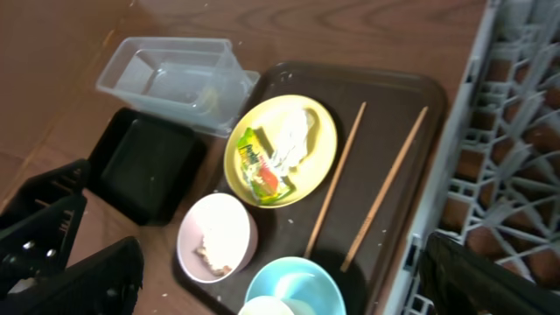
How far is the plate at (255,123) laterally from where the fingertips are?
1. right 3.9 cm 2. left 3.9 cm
2
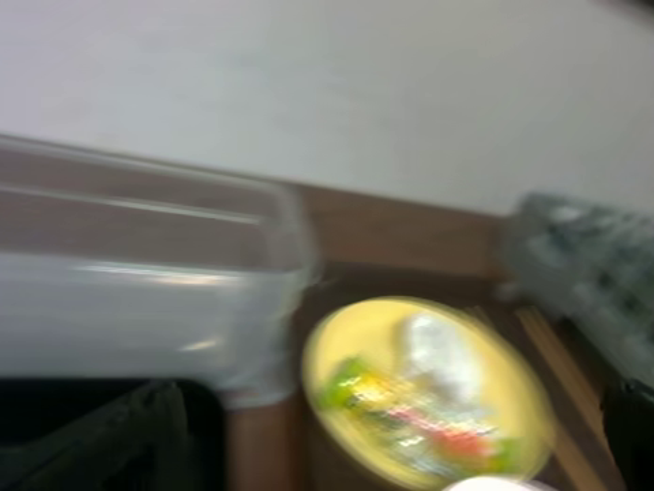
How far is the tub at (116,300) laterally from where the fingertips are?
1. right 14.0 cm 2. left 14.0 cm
2
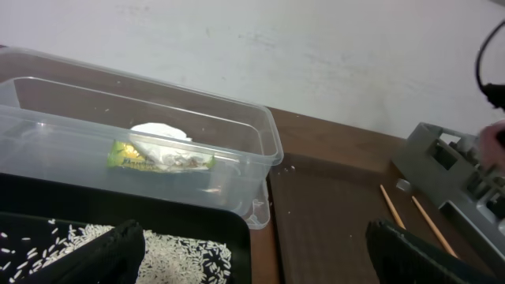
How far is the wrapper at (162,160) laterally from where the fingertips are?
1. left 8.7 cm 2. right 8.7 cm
1
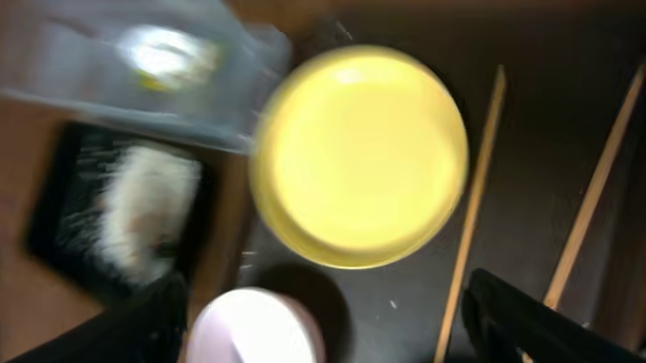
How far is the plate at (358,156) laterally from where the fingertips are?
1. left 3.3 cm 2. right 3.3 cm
2
